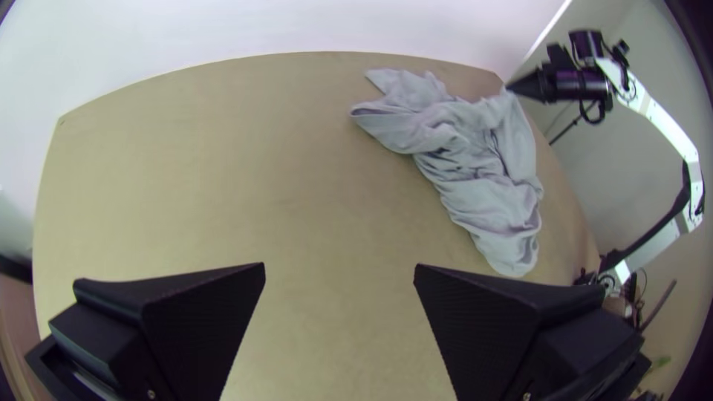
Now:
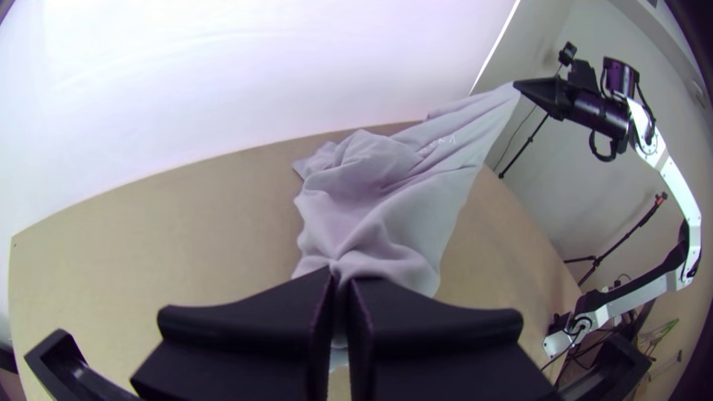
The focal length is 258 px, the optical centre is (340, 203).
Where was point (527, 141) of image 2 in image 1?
[572, 122]
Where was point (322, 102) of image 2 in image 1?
[397, 27]
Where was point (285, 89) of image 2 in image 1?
[368, 7]
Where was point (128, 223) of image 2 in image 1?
[204, 94]
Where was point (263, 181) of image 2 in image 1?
[341, 77]
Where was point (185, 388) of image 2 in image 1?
on the gripper
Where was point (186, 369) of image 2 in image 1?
on the gripper
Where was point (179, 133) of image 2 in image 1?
[267, 25]
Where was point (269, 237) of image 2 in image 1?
[347, 118]
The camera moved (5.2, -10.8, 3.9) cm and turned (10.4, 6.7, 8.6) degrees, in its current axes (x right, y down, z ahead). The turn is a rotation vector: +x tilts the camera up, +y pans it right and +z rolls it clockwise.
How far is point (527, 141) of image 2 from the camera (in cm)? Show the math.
In image 1: (572, 122)
Lens distortion: too large to triangulate
Estimated depth ≈ 122.2 cm
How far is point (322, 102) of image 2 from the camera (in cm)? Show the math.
In image 1: (397, 27)
Lens distortion: too large to triangulate
Estimated depth ≈ 50.8 cm
